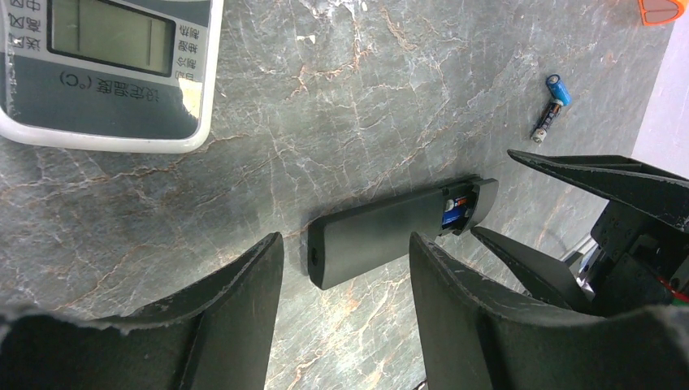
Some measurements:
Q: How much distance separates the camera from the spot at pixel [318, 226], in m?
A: 0.171 m or so.
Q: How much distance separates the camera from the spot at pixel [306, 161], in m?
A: 0.162 m or so.
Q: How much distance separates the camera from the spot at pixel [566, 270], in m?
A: 0.250 m or so.
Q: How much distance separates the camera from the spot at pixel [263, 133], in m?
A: 0.144 m or so.
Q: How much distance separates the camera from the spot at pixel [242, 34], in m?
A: 0.127 m or so.
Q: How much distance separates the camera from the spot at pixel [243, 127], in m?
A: 0.138 m or so.
